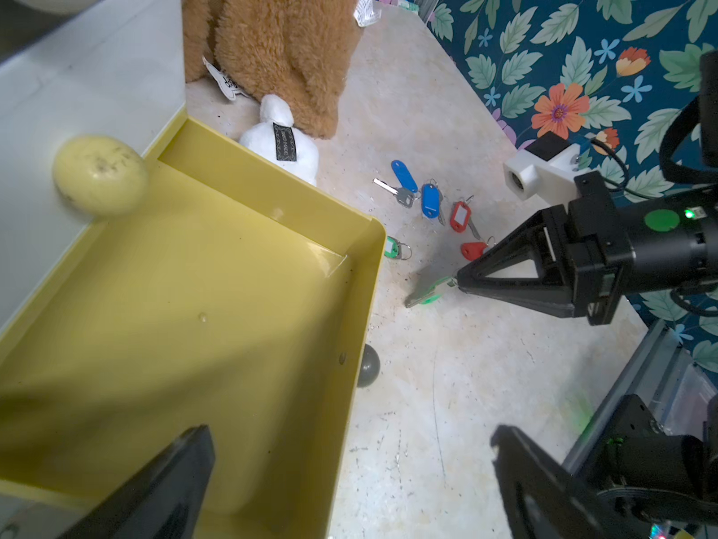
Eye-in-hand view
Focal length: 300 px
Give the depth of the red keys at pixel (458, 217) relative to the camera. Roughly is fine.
About 0.39 meters
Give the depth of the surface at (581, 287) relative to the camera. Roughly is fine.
About 0.19 meters
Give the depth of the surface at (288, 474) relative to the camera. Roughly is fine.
About 0.19 meters
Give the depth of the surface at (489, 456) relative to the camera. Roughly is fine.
About 0.26 meters
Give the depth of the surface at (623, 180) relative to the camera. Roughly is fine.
About 0.47 meters
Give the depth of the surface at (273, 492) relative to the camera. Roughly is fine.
About 0.18 meters
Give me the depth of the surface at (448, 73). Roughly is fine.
About 0.58 meters
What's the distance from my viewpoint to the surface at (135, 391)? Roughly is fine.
About 0.17 meters
